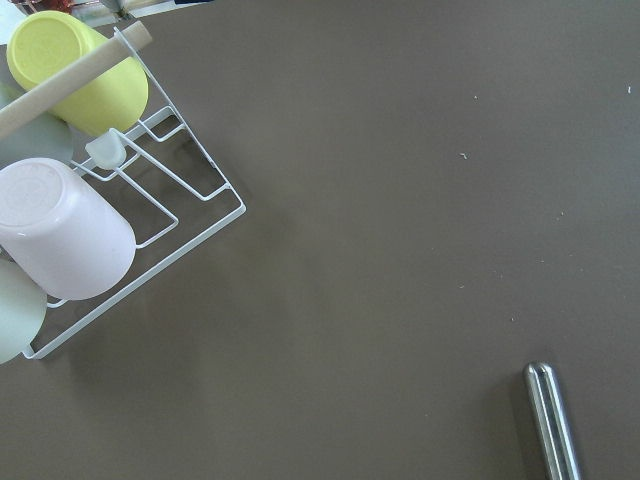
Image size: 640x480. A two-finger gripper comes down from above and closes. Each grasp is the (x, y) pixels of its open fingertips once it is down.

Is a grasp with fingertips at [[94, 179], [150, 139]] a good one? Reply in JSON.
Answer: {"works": true}

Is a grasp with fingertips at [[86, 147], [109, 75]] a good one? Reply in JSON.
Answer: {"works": false, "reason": "misses"}

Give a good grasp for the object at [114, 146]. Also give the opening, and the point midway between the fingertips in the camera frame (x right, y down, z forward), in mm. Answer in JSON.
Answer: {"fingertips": [[124, 198], [131, 132]], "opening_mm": 48, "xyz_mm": [-128, -52, 309]}

